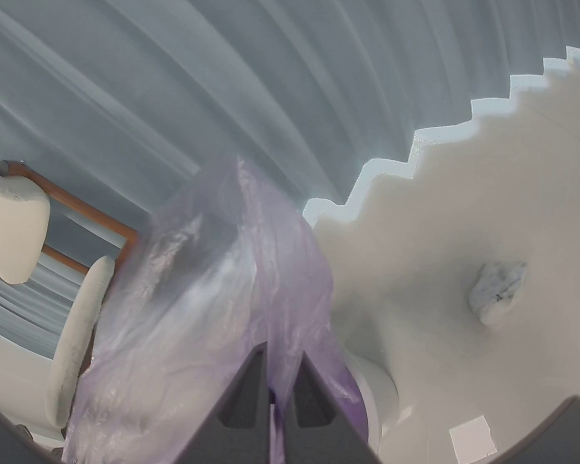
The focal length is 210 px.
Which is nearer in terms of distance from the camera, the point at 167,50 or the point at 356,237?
the point at 167,50

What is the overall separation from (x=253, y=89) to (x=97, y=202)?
1.492 feet

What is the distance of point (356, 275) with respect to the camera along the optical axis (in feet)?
1.66

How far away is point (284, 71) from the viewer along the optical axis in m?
0.38

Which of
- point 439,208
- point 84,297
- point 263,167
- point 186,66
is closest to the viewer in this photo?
point 84,297

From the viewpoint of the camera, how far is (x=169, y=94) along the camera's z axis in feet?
1.19

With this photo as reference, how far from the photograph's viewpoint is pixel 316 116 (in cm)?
45.9

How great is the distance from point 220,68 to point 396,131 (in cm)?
41.7

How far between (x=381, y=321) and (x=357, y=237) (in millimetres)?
229

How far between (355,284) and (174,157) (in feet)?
1.63

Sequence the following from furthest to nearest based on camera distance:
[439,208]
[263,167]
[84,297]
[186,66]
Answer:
[263,167] > [439,208] > [186,66] > [84,297]

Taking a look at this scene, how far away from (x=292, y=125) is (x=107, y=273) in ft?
1.61

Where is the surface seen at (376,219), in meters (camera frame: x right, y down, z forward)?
(0.229, -0.035, 0.553)

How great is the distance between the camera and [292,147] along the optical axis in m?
0.46

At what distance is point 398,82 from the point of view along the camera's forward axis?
1.418 ft

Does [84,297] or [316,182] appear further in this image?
[316,182]

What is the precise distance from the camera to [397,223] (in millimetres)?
506

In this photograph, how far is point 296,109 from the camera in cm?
41.4

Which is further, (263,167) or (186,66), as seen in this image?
(263,167)

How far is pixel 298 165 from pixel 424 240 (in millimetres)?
351

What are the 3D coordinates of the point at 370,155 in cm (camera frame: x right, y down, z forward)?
(24.0, -22.6, 60.1)

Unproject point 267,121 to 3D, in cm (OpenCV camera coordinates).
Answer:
(-4.6, -23.3, 42.5)

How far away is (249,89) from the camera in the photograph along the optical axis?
0.35 metres
